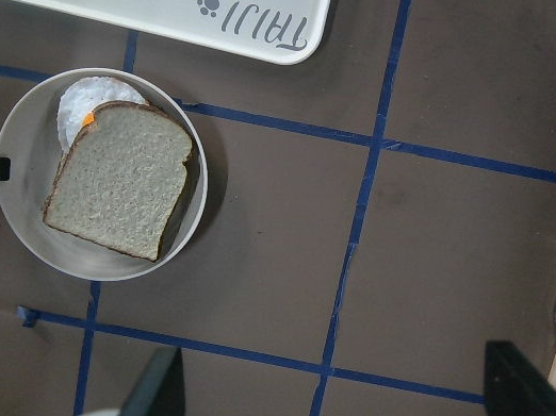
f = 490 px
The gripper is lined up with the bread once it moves seventeen centimetres left and three centimetres up.
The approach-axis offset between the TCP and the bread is thirty centimetres.
